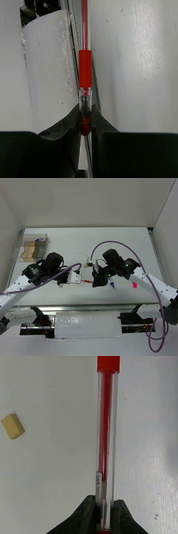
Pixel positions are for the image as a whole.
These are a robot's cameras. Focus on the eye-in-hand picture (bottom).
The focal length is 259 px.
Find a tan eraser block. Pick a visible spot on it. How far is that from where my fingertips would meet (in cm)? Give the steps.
Where the fingertips would meet: at (105, 503), depth ≈ 14.9 cm
Tan eraser block: at (12, 425), depth ≈ 38.9 cm
Ahead = object depth − fingertip depth = 38.9 − 14.9 = 24.0 cm
Right of the fingertips ≈ -15.0 cm
Down from the fingertips ≈ -9.1 cm
Distance = √(ahead² + right² + down²) = √(24.0² + (-15.0)² + (-9.1)²) = 29.7 cm
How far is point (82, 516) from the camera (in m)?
0.11
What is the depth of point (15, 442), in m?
0.40
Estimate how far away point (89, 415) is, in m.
0.36
